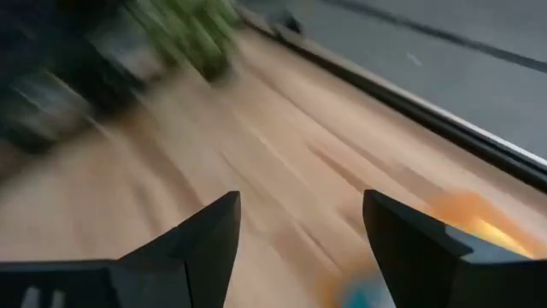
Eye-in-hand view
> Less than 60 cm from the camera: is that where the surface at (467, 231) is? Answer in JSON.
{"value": true}
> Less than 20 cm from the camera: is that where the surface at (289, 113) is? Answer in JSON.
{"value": false}
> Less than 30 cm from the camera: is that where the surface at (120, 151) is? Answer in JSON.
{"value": false}
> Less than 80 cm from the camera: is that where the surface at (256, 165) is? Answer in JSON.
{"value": true}
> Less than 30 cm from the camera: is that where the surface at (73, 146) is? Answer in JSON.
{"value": false}
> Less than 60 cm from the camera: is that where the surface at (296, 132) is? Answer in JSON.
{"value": true}
